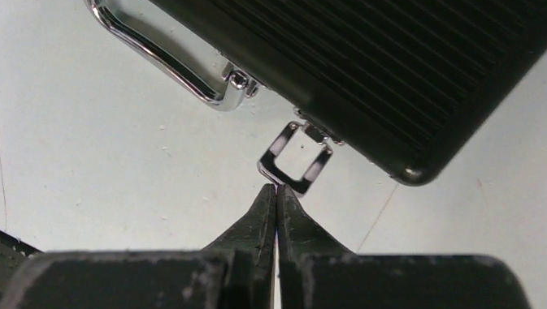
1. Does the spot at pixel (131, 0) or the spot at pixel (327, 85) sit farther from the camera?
the spot at pixel (131, 0)
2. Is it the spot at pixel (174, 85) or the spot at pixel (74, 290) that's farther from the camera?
the spot at pixel (174, 85)
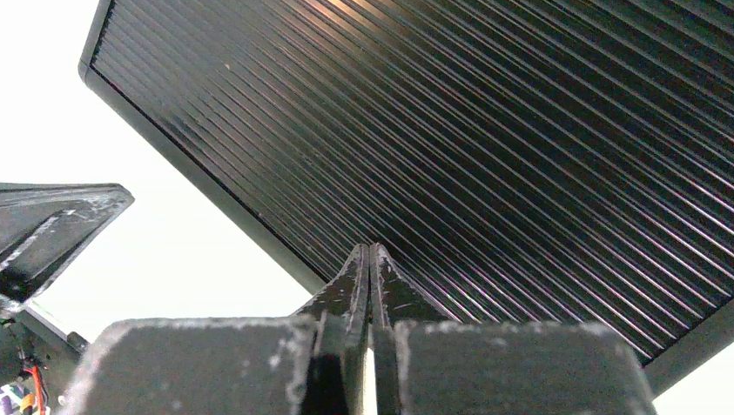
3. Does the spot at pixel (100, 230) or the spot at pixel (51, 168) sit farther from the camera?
the spot at pixel (51, 168)
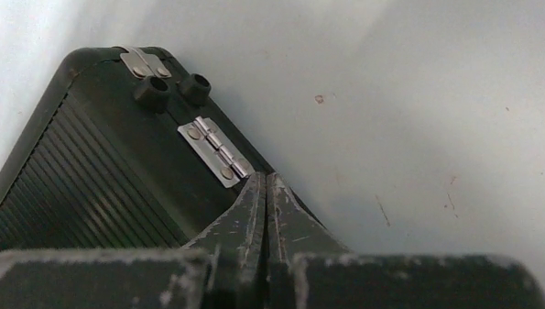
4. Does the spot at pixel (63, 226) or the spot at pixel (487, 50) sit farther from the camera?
the spot at pixel (63, 226)
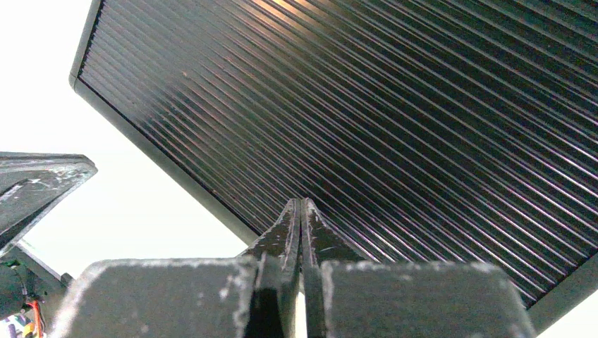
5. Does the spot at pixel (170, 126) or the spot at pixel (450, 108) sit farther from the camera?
the spot at pixel (170, 126)
